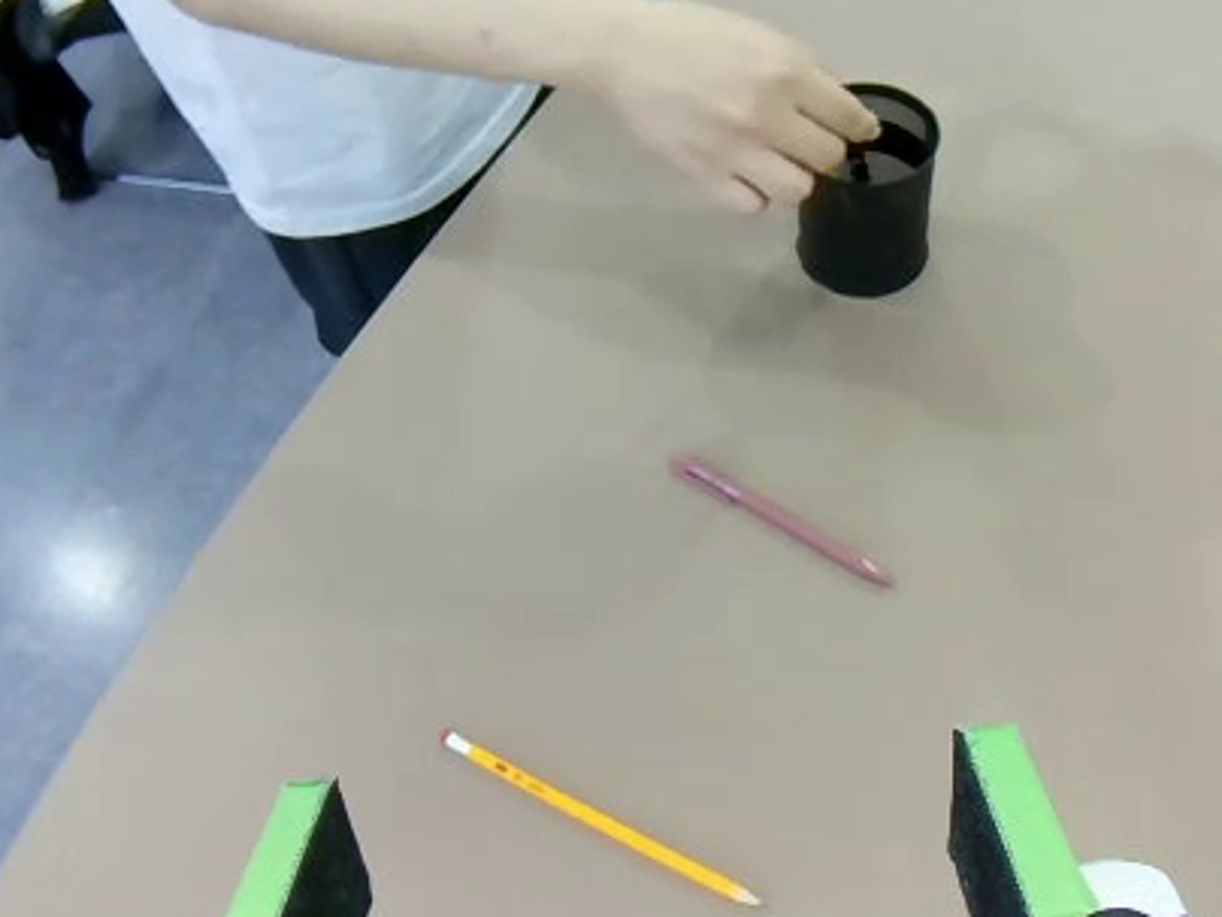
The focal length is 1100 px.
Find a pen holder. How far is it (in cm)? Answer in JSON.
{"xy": [863, 213], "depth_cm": 59.0}
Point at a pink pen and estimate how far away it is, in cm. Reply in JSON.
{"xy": [697, 470], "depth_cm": 60.7}
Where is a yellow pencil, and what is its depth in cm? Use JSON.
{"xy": [473, 755], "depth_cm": 54.5}
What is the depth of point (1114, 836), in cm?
48.2
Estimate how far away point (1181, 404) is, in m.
0.587
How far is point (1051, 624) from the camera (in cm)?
53.8
